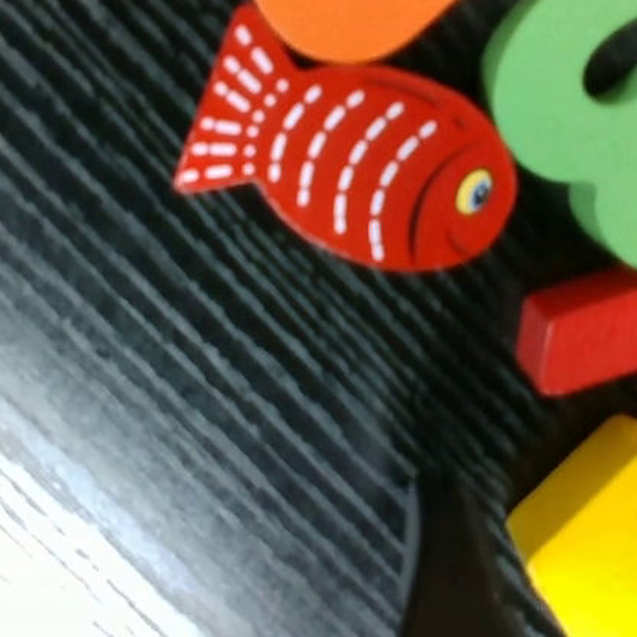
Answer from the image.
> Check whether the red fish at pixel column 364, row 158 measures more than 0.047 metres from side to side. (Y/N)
N
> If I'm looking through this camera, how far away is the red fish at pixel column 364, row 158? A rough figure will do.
Estimated at 11 centimetres.
